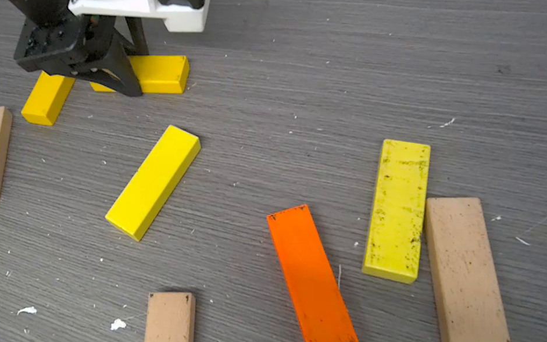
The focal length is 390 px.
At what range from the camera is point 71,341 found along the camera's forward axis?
0.246 metres

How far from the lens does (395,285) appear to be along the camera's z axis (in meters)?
0.257

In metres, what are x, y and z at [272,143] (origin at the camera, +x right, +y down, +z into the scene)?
(-0.004, -0.019, 0.314)

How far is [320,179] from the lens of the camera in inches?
11.68

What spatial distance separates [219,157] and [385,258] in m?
0.139

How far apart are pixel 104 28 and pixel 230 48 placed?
0.122 metres

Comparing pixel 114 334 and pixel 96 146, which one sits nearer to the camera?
pixel 114 334

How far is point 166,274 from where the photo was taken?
0.876ft

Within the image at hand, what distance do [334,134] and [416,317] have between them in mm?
132

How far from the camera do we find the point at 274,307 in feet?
0.830

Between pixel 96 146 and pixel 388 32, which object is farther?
pixel 388 32

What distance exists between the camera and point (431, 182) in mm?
290

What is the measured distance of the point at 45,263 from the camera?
27.6 cm

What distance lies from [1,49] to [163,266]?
12.93 inches

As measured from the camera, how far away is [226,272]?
266 mm

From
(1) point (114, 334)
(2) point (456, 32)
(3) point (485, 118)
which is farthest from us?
(2) point (456, 32)

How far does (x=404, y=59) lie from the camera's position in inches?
13.58

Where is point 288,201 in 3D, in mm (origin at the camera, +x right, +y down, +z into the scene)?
(8, 22, 289)

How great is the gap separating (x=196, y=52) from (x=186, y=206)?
150 mm

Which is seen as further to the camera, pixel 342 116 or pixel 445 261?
pixel 342 116

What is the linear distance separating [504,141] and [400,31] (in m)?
0.117

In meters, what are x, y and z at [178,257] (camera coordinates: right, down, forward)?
(-0.070, 0.059, 0.273)

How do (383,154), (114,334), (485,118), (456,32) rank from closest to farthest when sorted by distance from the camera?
(114,334)
(383,154)
(485,118)
(456,32)
